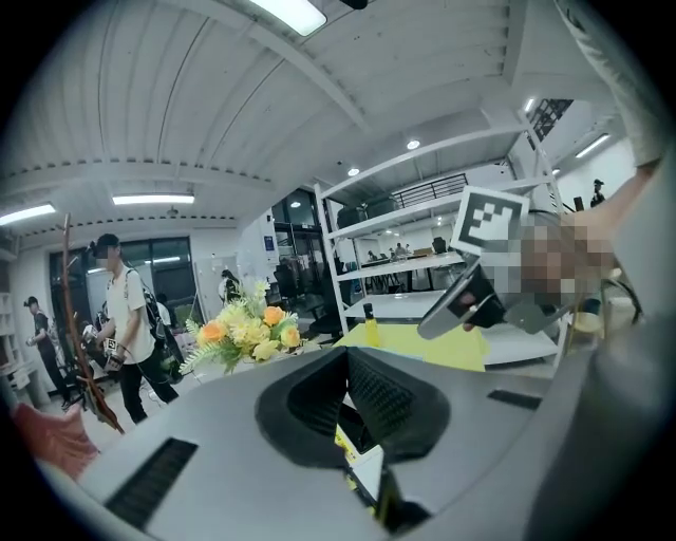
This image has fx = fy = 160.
What depth does the camera see the surface at (462, 178) at in feet?
Answer:
17 ft
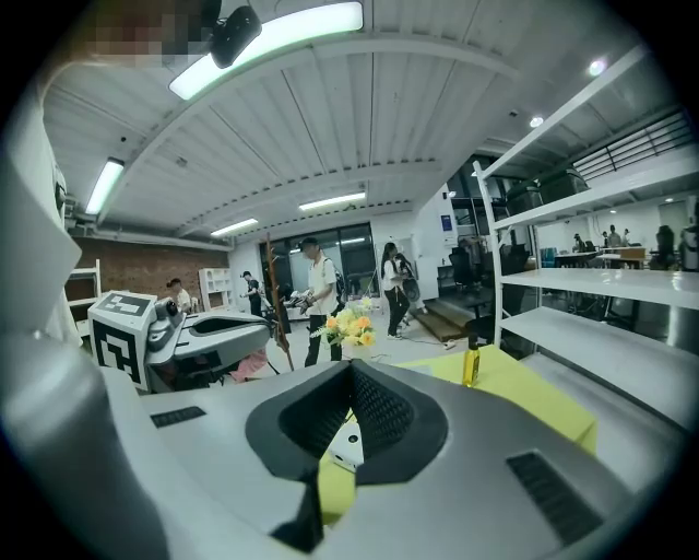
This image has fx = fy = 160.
What depth does the camera see the surface at (326, 129) at in feet?
Answer:
5 ft
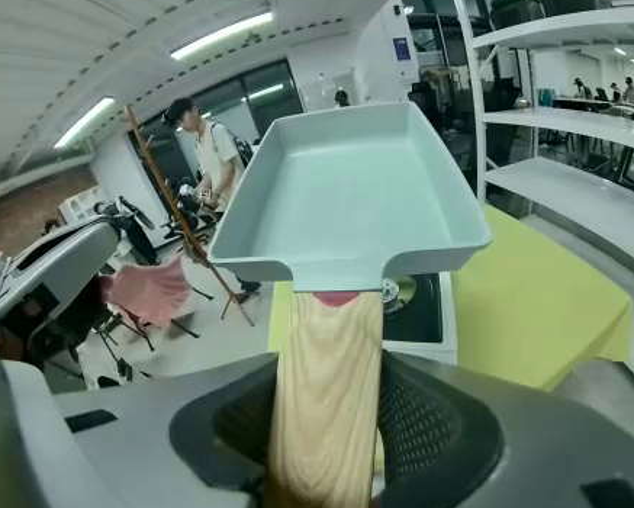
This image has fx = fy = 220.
What depth does the camera see the surface at (524, 314) at in feet?
Answer:
1 ft
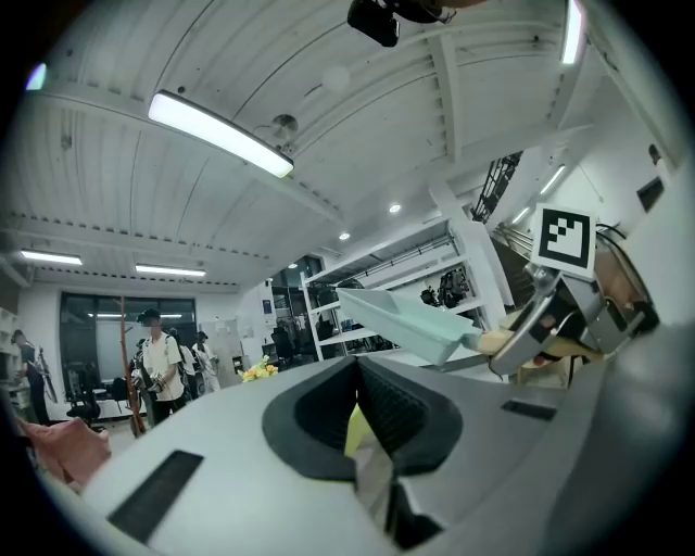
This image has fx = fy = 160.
What depth does the camera see the surface at (258, 329) at in feet?
Answer:
14 ft
